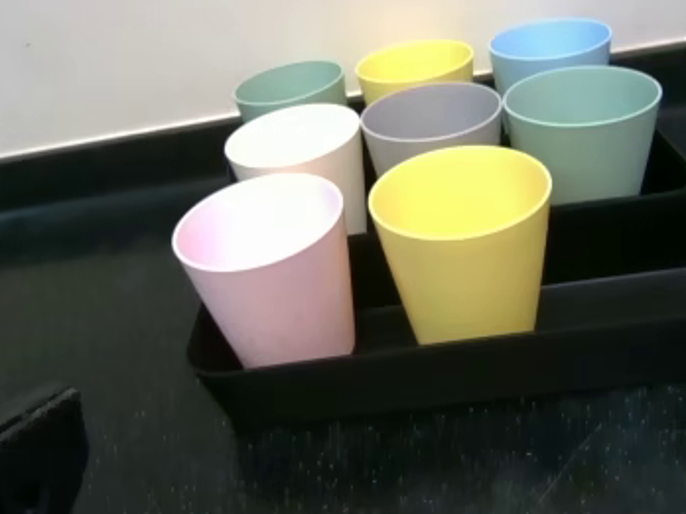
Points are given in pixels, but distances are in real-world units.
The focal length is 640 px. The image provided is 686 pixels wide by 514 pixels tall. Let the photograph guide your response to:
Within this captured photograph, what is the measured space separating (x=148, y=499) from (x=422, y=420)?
0.126m

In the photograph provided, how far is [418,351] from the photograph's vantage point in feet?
0.868

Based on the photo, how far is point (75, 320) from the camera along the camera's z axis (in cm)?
41.7

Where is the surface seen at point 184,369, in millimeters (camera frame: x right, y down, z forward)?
(-87, 61, 354)

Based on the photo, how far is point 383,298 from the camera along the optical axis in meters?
0.352

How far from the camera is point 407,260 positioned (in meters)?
0.261

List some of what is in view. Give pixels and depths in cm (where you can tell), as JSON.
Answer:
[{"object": "white wall", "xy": [135, 0], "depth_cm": 48.9}, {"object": "cup tray", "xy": [685, 304]}]

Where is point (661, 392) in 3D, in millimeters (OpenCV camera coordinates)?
(137, 58, 272)

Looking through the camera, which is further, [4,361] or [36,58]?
[36,58]

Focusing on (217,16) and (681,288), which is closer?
(681,288)

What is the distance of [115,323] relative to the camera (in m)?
0.403

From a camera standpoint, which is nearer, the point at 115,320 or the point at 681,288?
the point at 681,288

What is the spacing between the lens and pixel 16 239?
537 mm

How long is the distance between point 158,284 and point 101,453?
140mm

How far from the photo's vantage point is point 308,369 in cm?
27.3

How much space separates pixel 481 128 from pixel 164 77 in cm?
30.6

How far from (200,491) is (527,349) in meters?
0.154

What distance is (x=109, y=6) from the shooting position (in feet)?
1.615
